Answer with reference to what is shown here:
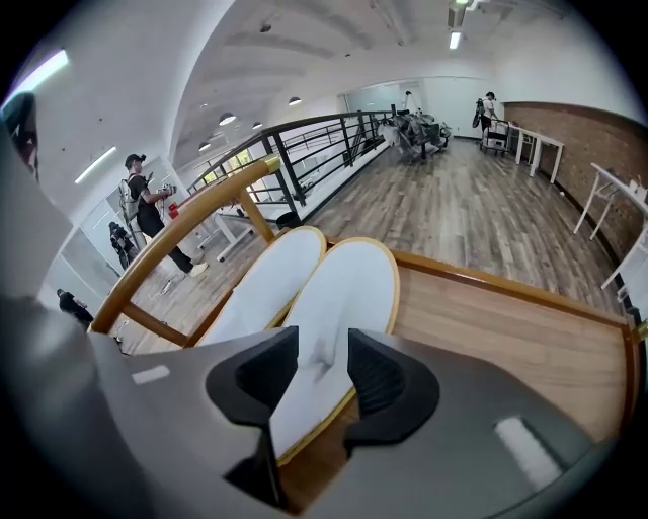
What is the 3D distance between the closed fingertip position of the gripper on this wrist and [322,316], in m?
0.049

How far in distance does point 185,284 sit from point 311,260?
89.75 inches

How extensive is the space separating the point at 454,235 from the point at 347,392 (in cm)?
133.8

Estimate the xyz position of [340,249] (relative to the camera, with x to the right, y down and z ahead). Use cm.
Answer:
(2.1, -0.4, 19.9)

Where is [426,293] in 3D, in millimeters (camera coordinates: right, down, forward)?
(110, 44, 143)

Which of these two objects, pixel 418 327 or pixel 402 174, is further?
pixel 402 174

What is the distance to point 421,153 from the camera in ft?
6.555

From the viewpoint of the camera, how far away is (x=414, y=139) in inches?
101.84

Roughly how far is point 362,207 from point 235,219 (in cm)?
233.1

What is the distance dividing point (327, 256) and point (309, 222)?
5.056ft

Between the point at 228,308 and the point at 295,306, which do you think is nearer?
the point at 295,306

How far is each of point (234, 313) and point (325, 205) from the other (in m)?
1.844

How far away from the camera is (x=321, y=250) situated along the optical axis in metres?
0.210

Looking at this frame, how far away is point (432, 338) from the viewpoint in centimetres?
11.3

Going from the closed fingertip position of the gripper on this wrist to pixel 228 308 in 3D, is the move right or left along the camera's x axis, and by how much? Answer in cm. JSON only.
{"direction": "left", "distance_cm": 13.3}

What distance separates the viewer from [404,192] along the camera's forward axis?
5.306 feet

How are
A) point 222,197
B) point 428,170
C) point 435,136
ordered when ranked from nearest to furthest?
point 222,197, point 428,170, point 435,136

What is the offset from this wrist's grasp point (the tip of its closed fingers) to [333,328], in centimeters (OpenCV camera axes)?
(1.6, 2.3, 3.7)

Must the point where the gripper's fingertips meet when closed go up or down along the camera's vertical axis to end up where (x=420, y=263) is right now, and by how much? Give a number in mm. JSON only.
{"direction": "up", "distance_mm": 41}

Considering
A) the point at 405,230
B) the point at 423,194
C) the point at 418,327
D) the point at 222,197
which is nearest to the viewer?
the point at 418,327

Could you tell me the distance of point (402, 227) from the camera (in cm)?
120.5

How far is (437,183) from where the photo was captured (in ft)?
5.152

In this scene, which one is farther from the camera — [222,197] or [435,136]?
[435,136]

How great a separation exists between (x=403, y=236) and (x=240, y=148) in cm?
187.8

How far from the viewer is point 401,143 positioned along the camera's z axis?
203.0 centimetres

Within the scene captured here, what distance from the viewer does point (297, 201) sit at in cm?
191.1

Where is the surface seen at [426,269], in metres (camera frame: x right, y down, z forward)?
(0.118, 0.019, 0.157)
